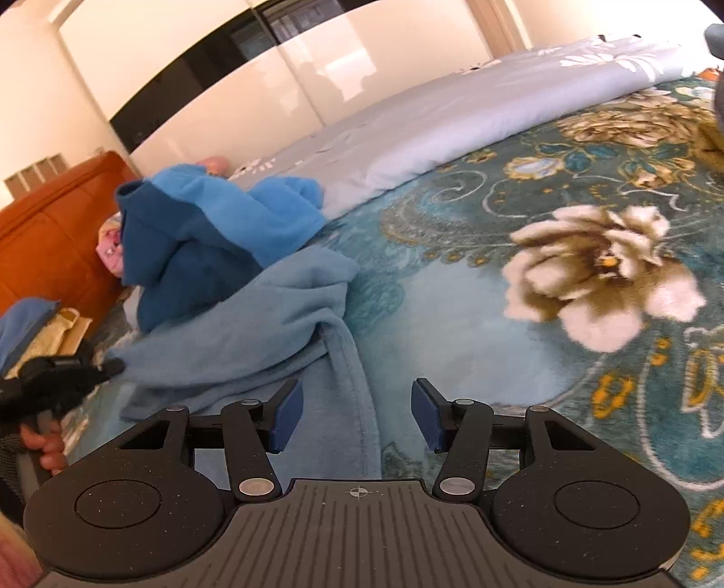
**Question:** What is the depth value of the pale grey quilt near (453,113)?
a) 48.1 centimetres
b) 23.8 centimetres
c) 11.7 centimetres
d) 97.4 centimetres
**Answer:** a)

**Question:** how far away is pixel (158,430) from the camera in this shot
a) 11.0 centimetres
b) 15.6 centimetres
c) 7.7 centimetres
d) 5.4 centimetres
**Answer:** c)

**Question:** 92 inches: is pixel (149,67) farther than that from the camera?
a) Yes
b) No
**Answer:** b)

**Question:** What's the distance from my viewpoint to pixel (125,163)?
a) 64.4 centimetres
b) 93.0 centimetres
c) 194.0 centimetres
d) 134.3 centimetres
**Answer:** d)

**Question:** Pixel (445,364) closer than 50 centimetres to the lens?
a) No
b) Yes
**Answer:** b)

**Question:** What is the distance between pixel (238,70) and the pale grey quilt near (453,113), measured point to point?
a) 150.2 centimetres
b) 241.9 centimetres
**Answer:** a)

